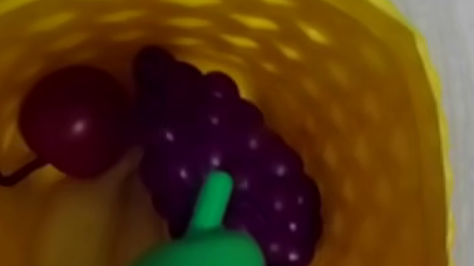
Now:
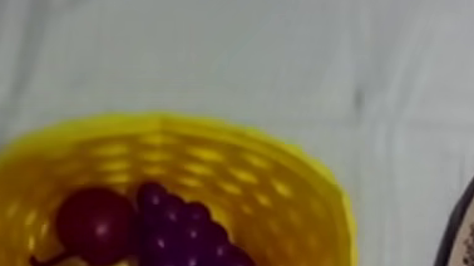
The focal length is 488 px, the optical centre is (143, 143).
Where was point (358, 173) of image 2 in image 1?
[407, 2]
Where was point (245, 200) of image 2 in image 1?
[265, 54]
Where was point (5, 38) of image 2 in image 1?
out of view
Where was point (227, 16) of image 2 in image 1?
out of view
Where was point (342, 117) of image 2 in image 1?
out of view
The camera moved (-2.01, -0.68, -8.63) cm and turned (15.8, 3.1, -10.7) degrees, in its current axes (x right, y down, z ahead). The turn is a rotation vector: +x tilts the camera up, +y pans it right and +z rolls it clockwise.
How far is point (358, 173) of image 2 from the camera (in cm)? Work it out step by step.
Match in image 1: (407, 2)
Lens distortion: too large to triangulate
Depth ≈ 33.4 cm
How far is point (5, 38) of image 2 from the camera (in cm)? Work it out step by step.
Match in image 1: out of view, so can't triangulate
Depth ≈ 36.6 cm
